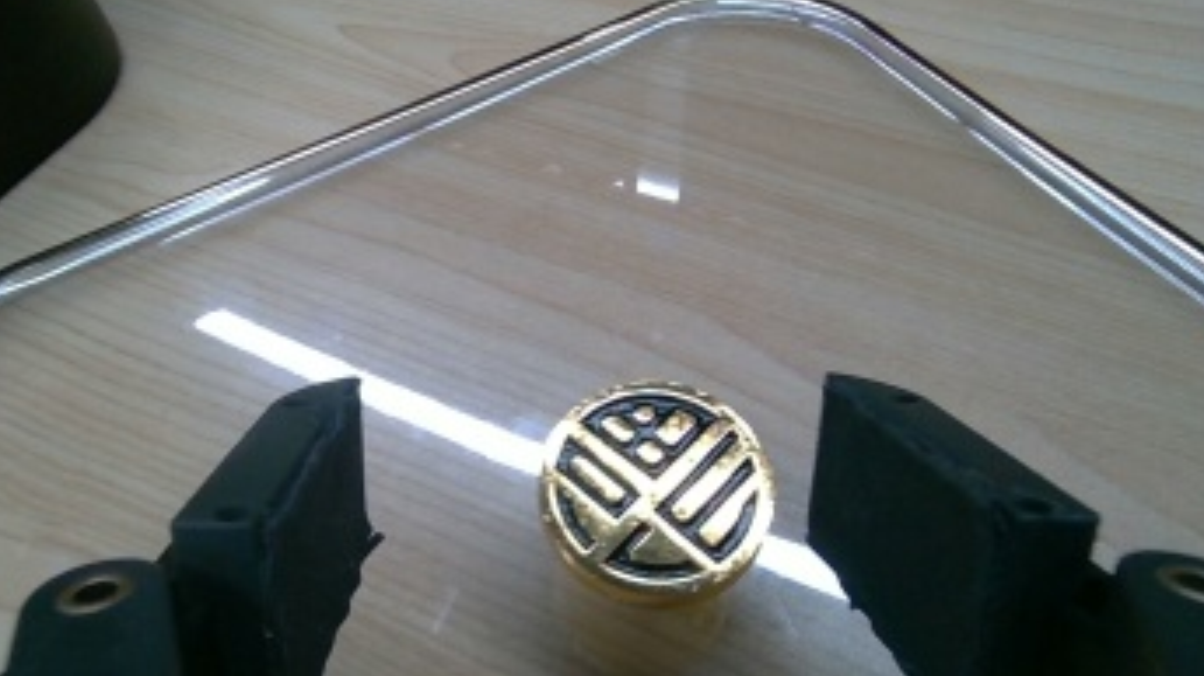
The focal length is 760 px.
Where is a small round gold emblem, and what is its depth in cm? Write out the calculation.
Position in the image: (656, 474)
Edges: (544, 493), (771, 493)
Apparent span = 771 − 544 = 227 px
Actual span ≈ 3.2 cm
Distance = focal length × actual span ÷ apparent span = 760 × 3.2 ÷ 227 = 10.7 cm
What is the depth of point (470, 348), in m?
0.158
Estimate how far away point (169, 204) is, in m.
0.188
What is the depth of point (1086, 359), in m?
0.145
